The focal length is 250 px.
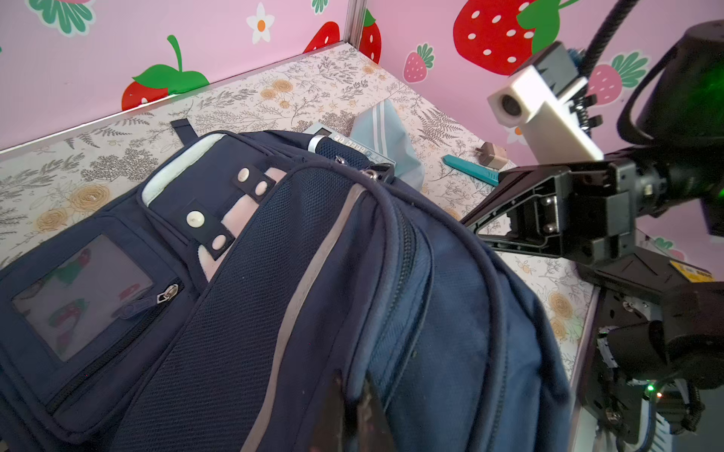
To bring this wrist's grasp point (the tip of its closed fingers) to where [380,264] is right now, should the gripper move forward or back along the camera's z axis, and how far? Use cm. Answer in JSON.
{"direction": "forward", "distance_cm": 1.9}

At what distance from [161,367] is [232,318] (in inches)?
2.52

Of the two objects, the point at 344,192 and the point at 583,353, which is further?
the point at 583,353

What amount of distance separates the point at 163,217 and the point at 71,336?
117mm

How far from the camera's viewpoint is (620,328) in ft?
1.14

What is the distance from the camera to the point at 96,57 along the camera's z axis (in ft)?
1.18

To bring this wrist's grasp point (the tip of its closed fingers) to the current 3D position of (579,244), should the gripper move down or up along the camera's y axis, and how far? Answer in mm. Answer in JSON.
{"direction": "up", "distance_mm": 46}

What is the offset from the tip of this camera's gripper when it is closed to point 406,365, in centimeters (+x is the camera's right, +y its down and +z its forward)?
(2.4, 0.0, 1.3)

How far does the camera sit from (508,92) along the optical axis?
187mm

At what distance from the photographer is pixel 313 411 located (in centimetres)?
10.0

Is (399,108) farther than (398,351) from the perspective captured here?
Yes

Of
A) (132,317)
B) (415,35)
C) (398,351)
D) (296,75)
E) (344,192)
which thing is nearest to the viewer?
(398,351)

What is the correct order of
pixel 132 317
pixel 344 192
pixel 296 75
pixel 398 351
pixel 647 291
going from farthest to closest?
pixel 296 75 > pixel 647 291 > pixel 132 317 > pixel 344 192 > pixel 398 351

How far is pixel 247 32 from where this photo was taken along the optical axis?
492mm

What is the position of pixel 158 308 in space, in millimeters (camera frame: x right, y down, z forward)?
(-175, 60, 229)

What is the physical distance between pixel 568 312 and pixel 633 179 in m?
0.30

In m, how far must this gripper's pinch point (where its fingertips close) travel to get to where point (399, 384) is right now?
0.03

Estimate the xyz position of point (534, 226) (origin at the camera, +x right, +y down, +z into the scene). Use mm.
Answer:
(149, -8, 205)

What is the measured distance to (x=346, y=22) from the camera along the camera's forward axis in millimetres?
659

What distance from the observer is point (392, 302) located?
10.5 centimetres

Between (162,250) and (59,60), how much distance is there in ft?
1.04

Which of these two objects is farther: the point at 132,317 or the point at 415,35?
the point at 415,35

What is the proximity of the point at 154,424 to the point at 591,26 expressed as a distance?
728 mm

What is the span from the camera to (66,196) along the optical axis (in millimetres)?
317

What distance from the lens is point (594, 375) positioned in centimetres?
33.7

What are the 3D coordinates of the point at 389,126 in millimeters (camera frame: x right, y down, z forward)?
(63, -171, 418)

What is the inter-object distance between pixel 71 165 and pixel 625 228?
59.1cm
